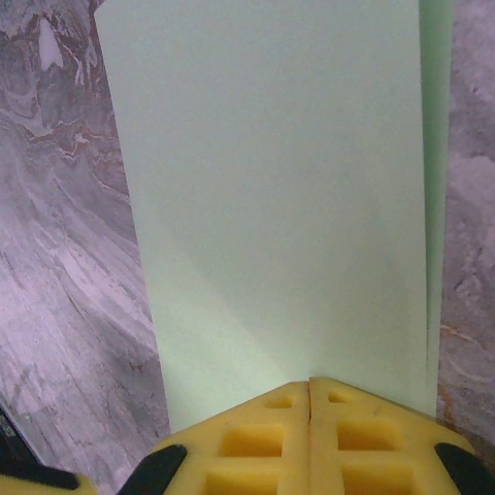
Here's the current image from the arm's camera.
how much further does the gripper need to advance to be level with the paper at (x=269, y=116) 1.9 cm
